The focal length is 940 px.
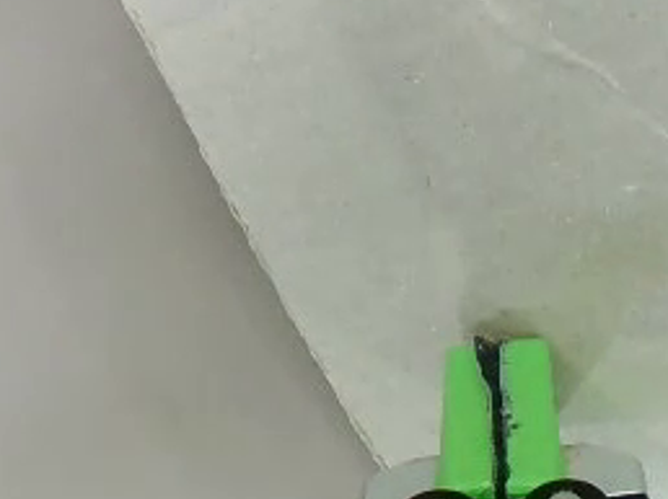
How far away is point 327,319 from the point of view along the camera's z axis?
172 mm

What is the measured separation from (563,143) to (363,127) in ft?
0.10

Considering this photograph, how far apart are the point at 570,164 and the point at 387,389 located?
0.06m

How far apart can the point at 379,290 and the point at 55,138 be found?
10.4cm

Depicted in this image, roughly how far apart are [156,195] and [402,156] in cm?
10.0

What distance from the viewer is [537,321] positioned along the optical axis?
0.15 meters

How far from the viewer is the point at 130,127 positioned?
22.1 cm

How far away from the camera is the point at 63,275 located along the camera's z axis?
24.2 cm

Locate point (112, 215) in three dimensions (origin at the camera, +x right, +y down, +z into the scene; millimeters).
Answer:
(-56, -8, 232)

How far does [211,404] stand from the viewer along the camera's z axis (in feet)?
0.84

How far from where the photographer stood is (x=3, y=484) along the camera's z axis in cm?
28.0

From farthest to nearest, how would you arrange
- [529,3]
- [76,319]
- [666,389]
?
[76,319] > [666,389] > [529,3]

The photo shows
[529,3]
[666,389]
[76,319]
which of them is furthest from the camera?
[76,319]

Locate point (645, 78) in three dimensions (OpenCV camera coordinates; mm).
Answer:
(42, -22, 119)

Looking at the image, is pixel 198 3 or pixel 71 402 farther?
pixel 71 402

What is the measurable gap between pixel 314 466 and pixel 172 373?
48mm

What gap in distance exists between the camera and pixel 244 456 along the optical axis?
0.859ft

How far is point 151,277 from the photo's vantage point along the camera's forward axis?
23.9cm

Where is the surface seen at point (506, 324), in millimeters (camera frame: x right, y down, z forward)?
(28, 13, 154)

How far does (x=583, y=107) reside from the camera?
0.411 ft

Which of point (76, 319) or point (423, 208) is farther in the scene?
point (76, 319)

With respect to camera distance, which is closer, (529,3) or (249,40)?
(529,3)
